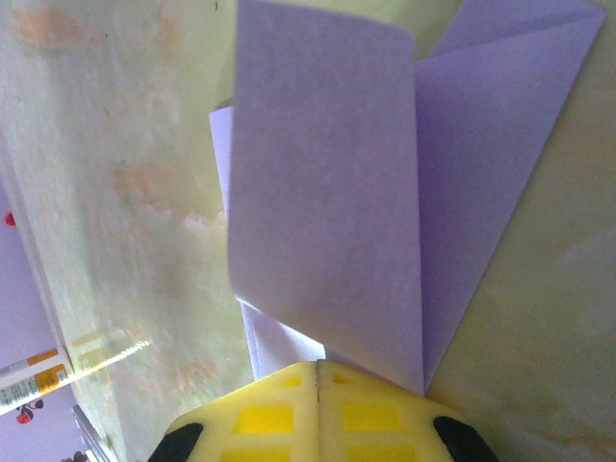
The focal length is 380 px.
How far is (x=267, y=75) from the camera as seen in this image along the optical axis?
0.060m

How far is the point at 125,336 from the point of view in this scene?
232 mm

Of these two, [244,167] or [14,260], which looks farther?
[14,260]

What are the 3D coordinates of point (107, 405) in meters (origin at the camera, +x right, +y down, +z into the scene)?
(-0.195, 0.166, 0.355)

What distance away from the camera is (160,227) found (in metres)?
0.146

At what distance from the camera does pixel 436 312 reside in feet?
0.219

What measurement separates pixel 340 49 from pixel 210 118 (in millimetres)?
55

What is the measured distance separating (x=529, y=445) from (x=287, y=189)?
5.8 cm

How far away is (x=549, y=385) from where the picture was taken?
0.056 meters

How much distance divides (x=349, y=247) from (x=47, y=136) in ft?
0.851

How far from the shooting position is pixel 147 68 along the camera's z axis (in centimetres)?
12.0

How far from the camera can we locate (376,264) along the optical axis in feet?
0.216

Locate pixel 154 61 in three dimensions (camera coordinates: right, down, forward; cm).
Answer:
(-4.9, -5.3, 11.5)

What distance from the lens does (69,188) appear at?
236 mm

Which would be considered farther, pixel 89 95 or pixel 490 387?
pixel 89 95

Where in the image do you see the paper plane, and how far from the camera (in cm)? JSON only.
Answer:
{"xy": [326, 182], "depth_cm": 6.3}

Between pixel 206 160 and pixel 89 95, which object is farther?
pixel 89 95
